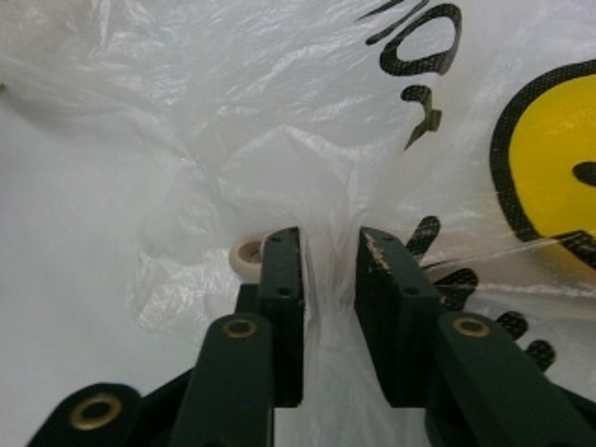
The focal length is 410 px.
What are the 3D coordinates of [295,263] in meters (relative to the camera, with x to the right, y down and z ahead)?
(-0.001, 0.009, 0.087)

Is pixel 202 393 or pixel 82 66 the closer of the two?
pixel 202 393

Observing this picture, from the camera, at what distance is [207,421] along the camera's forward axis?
0.05 m

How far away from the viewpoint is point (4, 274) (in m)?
0.17

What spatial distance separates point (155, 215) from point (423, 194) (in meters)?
0.10

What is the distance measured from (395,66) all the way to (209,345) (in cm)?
14.2

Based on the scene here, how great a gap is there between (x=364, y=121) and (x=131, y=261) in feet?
0.34

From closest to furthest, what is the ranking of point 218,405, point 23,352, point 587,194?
point 218,405 < point 587,194 < point 23,352

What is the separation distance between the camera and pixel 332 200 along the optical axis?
13.5 centimetres

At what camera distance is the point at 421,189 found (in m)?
0.13

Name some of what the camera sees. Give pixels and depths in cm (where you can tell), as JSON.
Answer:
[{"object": "small beige ring", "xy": [246, 254]}, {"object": "bag", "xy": [269, 120], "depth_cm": 16.9}]

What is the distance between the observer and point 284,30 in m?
0.19

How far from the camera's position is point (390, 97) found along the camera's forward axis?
0.523ft

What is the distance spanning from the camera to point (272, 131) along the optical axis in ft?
0.54

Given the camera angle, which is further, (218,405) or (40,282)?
(40,282)

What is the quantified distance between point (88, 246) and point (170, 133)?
59 mm

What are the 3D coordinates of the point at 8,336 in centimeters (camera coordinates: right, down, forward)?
(-11.3, 4.4, 15.4)

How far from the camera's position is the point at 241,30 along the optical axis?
197 mm
